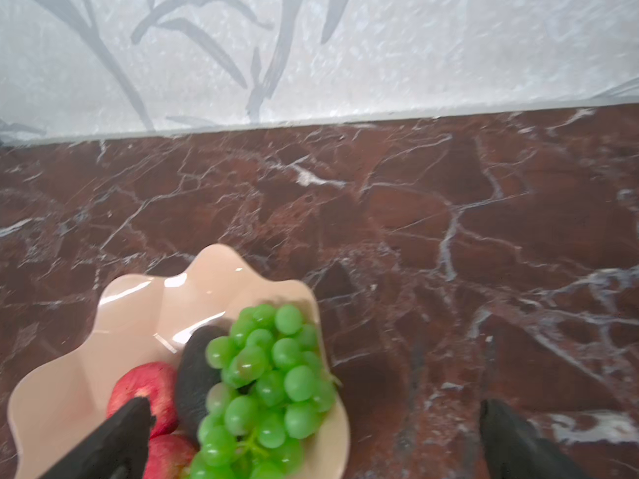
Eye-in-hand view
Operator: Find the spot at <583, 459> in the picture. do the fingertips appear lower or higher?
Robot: Higher.
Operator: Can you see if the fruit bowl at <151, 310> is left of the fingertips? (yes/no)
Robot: Yes.
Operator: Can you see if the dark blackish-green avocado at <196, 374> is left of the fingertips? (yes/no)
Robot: Yes.
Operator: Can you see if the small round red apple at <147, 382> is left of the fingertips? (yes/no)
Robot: Yes.
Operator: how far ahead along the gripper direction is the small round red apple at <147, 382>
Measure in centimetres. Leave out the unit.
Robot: 11.5
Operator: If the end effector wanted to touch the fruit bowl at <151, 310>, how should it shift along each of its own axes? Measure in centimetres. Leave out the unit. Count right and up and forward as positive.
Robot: (-14.3, -11.7, 17.9)
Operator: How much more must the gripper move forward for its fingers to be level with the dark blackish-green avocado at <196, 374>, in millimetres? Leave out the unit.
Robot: 111
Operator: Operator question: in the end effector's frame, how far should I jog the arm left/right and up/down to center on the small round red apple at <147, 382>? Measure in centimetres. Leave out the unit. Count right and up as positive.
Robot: (-12.1, -12.7)
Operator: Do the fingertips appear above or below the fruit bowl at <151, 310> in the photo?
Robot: Below.
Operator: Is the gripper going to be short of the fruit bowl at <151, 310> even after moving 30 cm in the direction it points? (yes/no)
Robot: No.
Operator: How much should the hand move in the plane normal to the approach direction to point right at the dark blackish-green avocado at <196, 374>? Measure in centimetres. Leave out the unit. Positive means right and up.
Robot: (-8.1, -11.5)
